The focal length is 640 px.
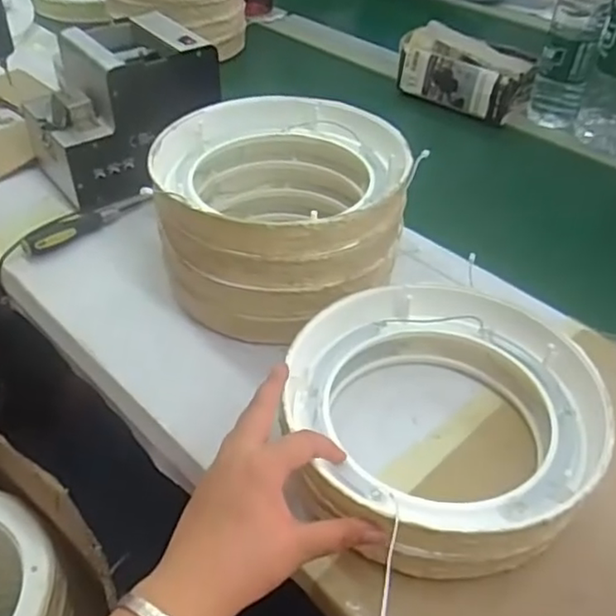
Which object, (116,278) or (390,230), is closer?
(390,230)

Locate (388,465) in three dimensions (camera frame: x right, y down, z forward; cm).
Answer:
(5.6, 11.0, 45.1)

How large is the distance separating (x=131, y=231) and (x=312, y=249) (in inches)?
10.15

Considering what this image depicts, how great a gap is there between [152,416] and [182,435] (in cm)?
2.9

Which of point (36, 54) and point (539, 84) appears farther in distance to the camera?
point (36, 54)

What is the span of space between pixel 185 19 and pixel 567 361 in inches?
28.43

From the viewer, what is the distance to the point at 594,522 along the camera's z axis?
0.436 m

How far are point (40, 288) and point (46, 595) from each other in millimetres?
273

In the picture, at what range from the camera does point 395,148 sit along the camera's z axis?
1.824 feet

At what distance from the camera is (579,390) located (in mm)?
451

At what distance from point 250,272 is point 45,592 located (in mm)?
343

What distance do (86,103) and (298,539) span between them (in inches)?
19.40

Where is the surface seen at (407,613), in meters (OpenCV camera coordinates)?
(0.060, 0.184, 0.389)

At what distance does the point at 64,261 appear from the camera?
62.8 centimetres

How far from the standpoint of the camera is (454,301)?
0.506 m

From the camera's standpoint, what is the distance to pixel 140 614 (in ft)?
1.071

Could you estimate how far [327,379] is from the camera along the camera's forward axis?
46.4 cm

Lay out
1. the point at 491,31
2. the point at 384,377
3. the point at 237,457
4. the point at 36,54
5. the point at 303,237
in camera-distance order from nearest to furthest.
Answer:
the point at 237,457, the point at 303,237, the point at 384,377, the point at 36,54, the point at 491,31

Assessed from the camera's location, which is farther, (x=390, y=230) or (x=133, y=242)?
(x=133, y=242)

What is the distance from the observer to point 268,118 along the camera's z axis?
59.9cm

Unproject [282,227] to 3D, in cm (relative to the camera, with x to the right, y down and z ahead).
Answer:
(-1.8, -5.7, 45.8)

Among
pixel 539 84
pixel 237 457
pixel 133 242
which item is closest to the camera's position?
pixel 237 457

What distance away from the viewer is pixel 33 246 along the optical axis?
615 mm
